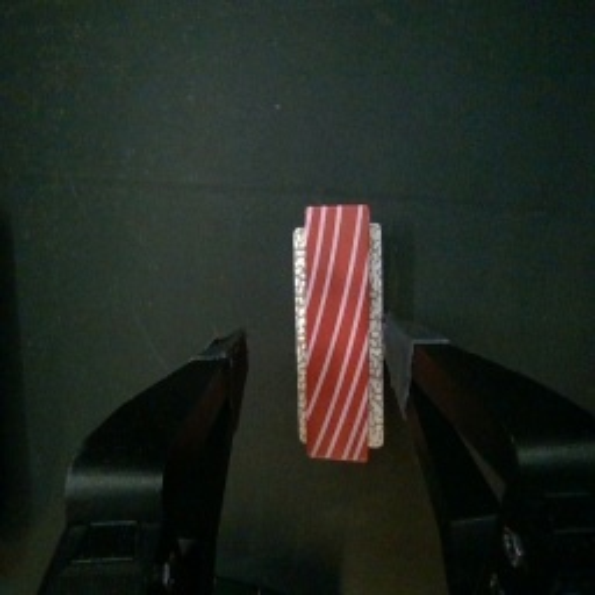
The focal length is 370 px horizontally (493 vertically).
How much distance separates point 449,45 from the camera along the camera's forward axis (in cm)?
13.9

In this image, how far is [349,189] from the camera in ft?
0.499

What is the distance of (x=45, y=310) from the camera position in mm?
197

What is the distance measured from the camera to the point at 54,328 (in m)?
0.197

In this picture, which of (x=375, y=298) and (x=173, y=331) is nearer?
(x=375, y=298)

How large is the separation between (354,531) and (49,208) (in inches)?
7.73

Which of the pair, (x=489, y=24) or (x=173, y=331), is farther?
(x=173, y=331)

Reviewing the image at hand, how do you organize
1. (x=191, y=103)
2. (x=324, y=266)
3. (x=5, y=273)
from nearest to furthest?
(x=324, y=266) → (x=191, y=103) → (x=5, y=273)

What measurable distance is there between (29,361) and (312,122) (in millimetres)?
184

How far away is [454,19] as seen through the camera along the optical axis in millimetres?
138

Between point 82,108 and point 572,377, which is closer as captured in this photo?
point 572,377

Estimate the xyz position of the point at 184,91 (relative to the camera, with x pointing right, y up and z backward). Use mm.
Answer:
(-52, 70, -166)

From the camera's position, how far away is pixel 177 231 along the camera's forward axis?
17.3 cm

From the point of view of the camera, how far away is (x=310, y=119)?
0.504 feet

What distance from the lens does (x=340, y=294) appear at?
12.7cm

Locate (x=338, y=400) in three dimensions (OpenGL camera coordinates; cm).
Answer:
(1.4, -2.8, -13.0)

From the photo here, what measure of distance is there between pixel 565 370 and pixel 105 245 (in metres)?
0.209

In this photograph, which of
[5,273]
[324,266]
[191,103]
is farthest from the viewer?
[5,273]

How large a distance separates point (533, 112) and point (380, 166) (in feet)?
0.187

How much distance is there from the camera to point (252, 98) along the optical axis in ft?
0.522

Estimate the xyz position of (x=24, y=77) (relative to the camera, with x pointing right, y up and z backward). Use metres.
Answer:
(-0.142, 0.085, -0.187)

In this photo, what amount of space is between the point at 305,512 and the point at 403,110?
140 mm

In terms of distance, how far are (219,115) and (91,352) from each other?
4.53 inches
